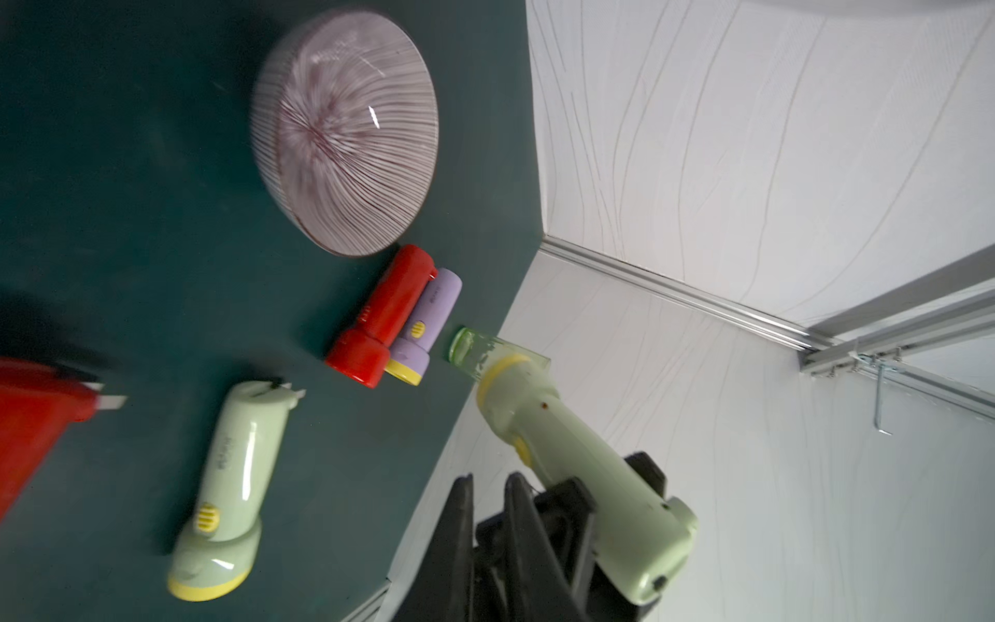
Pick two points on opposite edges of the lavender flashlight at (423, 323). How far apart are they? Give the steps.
Physical span ≈ 12.0 cm
Opposite edges: (399, 378), (447, 269)
Span in pixels = sqrt((447 - 399)^2 + (378 - 269)^2) = 119 px
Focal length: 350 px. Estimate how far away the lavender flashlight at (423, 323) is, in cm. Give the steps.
Distance from the camera = focal length * physical span / span in pixels = 350 * 12.0 / 119 = 35.3 cm
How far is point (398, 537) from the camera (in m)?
0.622
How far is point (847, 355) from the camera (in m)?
0.553
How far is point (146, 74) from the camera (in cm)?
14.0
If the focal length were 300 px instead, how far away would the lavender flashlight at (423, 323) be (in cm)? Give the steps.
Distance from the camera = focal length * physical span / span in pixels = 300 * 12.0 / 119 = 30.3 cm
